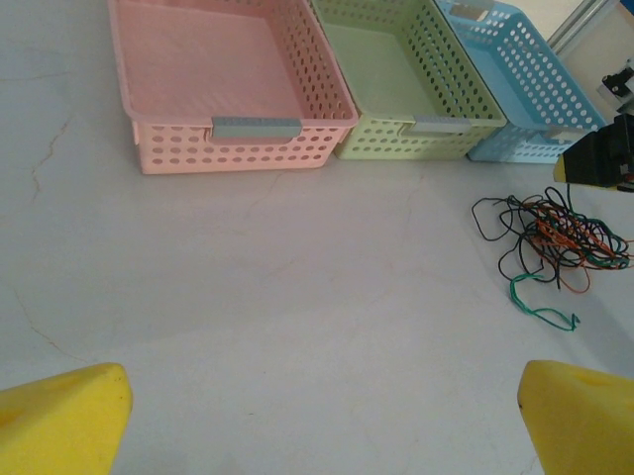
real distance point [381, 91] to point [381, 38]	13.4 cm
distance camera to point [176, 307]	31.6 cm
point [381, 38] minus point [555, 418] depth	53.9 cm
